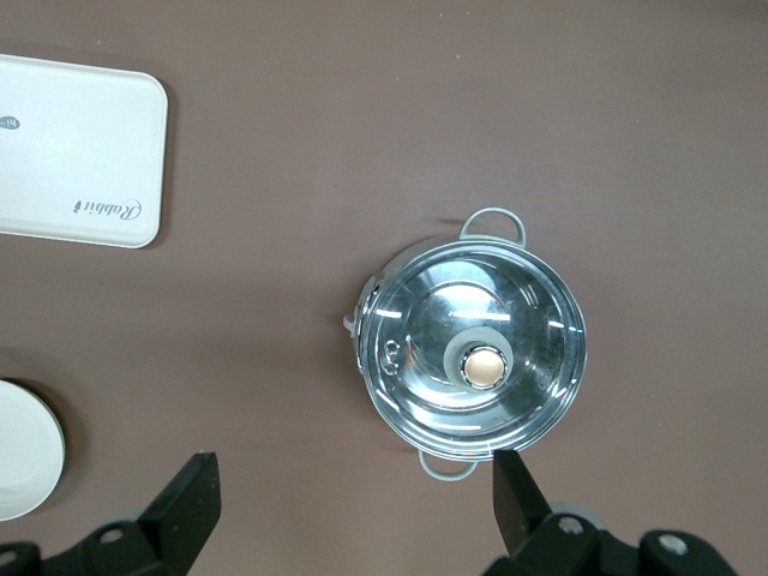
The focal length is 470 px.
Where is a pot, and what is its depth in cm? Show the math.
Pixel: (468, 333)
Endpoints: (372, 398), (570, 292)
Span in pixels = sqrt((570 - 372)^2 + (398 - 292)^2) = 225 px
Actual span: about 24.4 cm
Depth = focal length * actual span / span in pixels = 470 * 24.4 / 225 = 51.0 cm
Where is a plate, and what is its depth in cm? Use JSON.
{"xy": [30, 431], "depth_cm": 62.8}
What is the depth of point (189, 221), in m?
0.613
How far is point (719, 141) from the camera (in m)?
0.609
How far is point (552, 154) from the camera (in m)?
0.609
